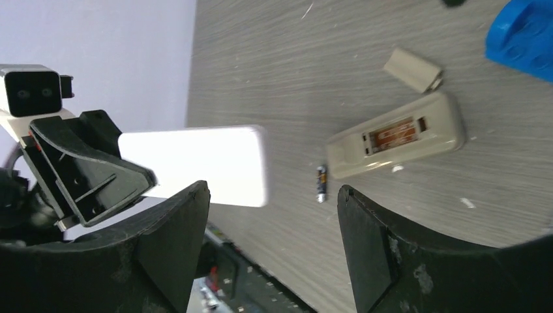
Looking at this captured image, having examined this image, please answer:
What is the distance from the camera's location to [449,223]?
228mm

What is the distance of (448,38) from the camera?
0.761 feet

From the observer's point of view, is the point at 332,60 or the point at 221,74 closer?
the point at 332,60

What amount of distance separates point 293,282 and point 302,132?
20.3cm

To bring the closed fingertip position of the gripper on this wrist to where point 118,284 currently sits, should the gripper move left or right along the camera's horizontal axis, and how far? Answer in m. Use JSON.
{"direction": "left", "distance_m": 0.034}

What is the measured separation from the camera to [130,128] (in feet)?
2.329

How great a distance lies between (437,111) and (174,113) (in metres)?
0.690

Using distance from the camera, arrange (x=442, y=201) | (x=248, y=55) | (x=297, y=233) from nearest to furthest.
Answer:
(x=442, y=201) < (x=297, y=233) < (x=248, y=55)

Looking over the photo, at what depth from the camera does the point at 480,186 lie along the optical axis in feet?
0.692

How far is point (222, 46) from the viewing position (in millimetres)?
576

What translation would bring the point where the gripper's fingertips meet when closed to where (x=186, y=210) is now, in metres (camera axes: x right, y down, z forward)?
(-0.033, 0.004, -0.038)

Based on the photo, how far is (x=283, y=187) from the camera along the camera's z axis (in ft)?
1.317

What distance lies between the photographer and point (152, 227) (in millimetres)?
85

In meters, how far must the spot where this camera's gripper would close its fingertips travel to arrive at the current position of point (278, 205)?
0.266

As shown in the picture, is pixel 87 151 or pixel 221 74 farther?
pixel 221 74

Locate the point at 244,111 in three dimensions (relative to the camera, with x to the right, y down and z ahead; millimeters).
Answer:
(-60, -81, 496)

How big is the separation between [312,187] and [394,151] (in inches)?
5.11

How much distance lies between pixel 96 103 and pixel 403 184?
69.2 centimetres

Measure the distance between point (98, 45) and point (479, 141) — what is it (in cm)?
75.4

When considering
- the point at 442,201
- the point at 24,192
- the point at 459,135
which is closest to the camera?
the point at 459,135

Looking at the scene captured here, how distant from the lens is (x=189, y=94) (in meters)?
0.721

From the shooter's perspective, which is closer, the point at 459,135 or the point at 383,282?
the point at 383,282

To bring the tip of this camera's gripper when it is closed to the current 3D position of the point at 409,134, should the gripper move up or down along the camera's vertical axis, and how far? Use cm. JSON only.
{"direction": "up", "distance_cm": 3.7}

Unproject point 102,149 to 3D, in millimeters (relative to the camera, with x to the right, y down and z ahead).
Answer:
(-161, -8, 257)

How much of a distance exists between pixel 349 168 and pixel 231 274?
323 mm

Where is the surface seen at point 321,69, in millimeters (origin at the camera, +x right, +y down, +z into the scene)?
(53, -109, 348)

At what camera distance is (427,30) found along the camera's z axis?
0.246 metres
